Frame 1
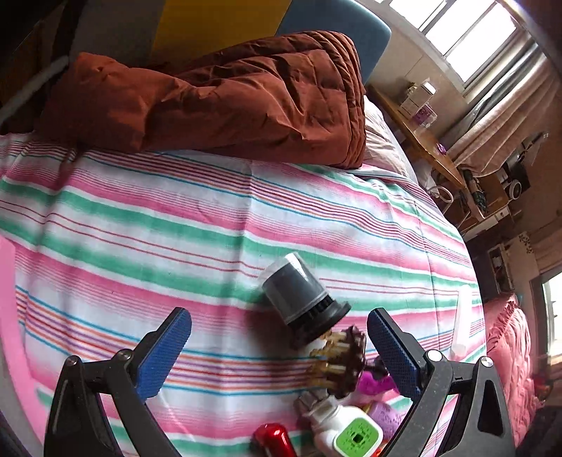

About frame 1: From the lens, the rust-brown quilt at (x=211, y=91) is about 17 cm away.
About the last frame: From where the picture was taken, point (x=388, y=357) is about 8 cm away.
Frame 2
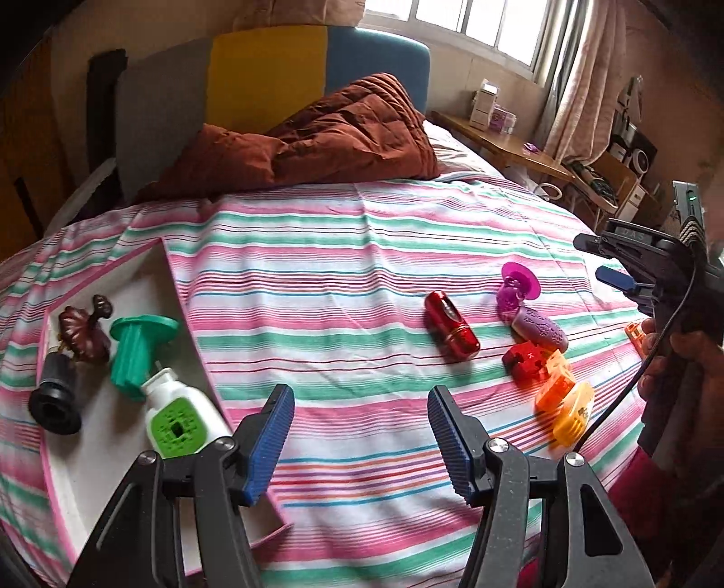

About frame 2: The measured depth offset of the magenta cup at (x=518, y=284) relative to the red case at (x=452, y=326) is 4 cm.
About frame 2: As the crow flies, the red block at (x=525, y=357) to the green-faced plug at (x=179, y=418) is 28 cm.
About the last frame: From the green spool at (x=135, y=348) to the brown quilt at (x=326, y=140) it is 38 cm.
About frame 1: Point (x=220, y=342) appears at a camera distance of 15 cm.
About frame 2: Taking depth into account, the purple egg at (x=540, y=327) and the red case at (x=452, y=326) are 11 cm apart.
